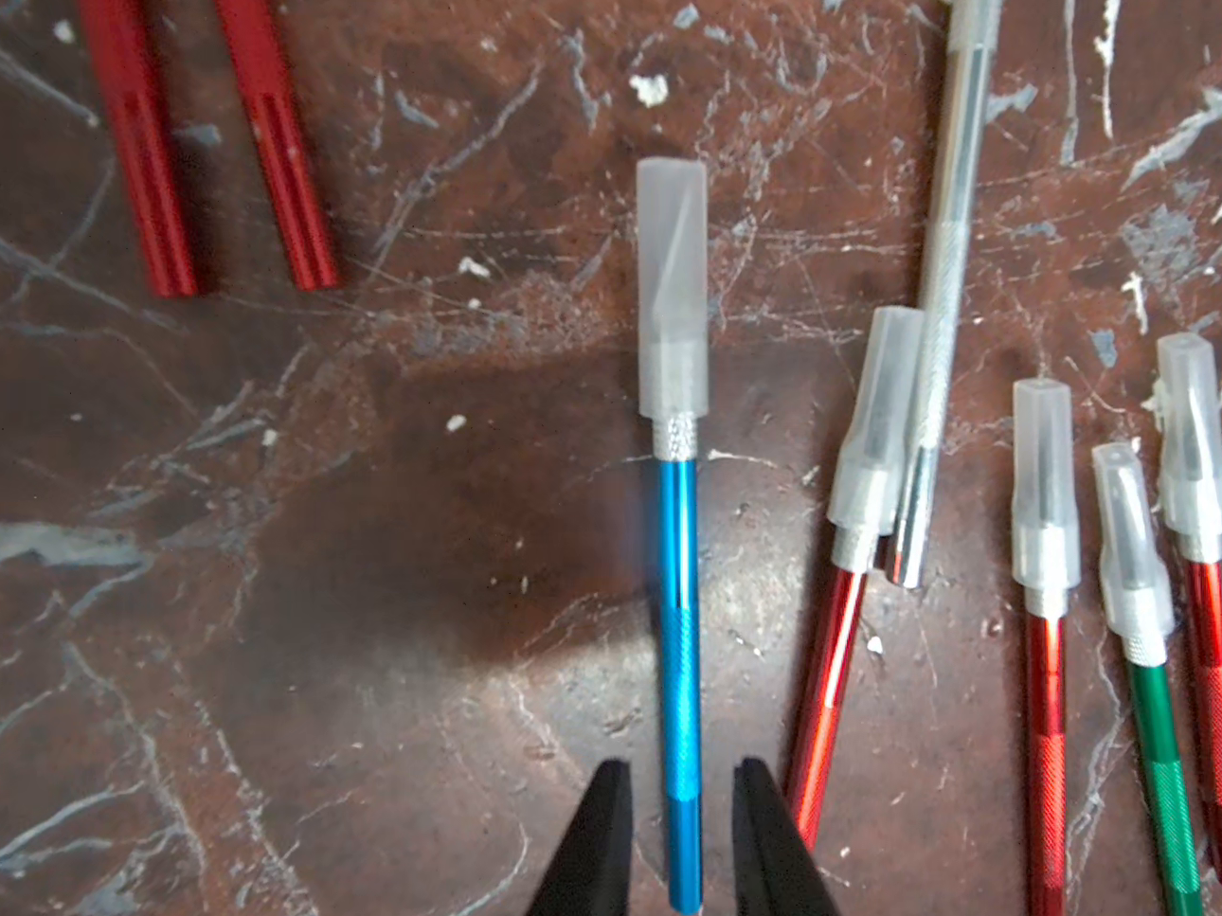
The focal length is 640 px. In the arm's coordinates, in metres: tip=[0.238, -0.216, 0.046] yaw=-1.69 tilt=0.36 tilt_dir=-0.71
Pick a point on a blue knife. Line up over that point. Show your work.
Blue knife: at (677, 651)
Where the gripper would land: (644, 664)
Offset right in the picture ≈ 0.005 m
Offset up in the picture ≈ 0.006 m
Picture right, in the arm's axes = (cos(yaw), sin(yaw)) = (cos(-1.69), sin(-1.69)) = (-0.119, -0.993)
Picture up, in the arm's axes = (-sin(yaw), cos(yaw)) = (0.993, -0.119)
Move = offset right × picture right + offset up × picture up = 0.005 × (-0.119, -0.993) + 0.006 × (0.993, -0.119) = (0.005, -0.006) m
Goal = tip + move = (0.238, -0.216) + (0.005, -0.006) = (0.243, -0.222) m
Distance to move = √(0.005² + (-0.006)²) = 0.008 m
Lined up already (within 0.02 m)? 0.008 < 0.02, so yes
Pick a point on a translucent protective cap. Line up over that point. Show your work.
Translucent protective cap: at (672, 287)
Where the gripper would land: (644, 664)
Offset right in the picture ≈ 0.004 m
Offset up in the picture ≈ 0.070 m
Picture right, in the arm's axes = (cos(yaw), sin(yaw)) = (cos(-1.69), sin(-1.69)) = (-0.119, -0.993)
Picture up, in the arm's axes = (-sin(yaw), cos(yaw)) = (0.993, -0.119)
Move = offset right × picture right + offset up × picture up = 0.004 × (-0.119, -0.993) + 0.070 × (0.993, -0.119) = (0.069, -0.012) m
Goal = tip + move = (0.238, -0.216) + (0.069, -0.012) = (0.307, -0.228) m
Distance to move = √(0.069² + (-0.012)²) = 0.070 m
Lined up already (within 0.02 m)? 0.070 ≥ 0.02, so no
